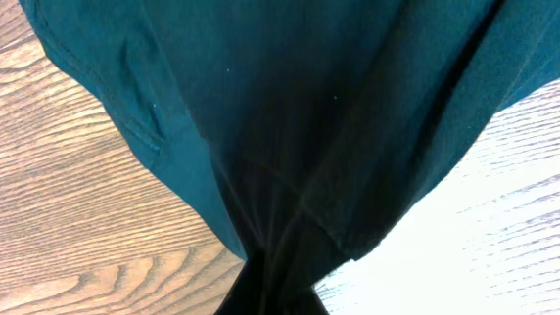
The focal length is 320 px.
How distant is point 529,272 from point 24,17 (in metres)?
0.340

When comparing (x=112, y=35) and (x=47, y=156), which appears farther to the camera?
(x=47, y=156)

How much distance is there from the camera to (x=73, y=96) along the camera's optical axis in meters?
0.195

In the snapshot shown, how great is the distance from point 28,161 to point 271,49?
7.32 inches

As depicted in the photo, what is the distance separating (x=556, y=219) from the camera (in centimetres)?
18.3

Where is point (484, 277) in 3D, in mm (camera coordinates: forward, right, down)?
(202, 129, 76)

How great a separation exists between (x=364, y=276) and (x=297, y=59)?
0.481 ft

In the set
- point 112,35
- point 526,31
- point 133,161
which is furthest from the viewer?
point 133,161

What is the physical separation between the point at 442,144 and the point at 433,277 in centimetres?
9.2

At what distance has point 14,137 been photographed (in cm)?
21.1

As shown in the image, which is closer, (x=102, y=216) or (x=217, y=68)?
(x=217, y=68)

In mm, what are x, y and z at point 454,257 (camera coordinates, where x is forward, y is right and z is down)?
(200, 109, 63)

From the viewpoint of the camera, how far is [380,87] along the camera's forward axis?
6.61 inches

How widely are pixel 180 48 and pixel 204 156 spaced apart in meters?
0.065

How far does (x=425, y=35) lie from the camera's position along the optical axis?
156 mm

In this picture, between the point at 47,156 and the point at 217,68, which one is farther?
the point at 47,156

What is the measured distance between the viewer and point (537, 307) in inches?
8.07

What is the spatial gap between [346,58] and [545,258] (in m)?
0.170

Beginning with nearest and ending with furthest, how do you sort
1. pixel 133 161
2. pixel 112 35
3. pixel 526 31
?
pixel 526 31 < pixel 112 35 < pixel 133 161

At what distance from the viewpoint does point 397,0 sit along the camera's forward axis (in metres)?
0.156

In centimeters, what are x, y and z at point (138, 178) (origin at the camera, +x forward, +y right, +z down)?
(21.0, -9.4, 1.4)

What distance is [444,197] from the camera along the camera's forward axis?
187 mm

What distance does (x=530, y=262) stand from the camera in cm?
19.5
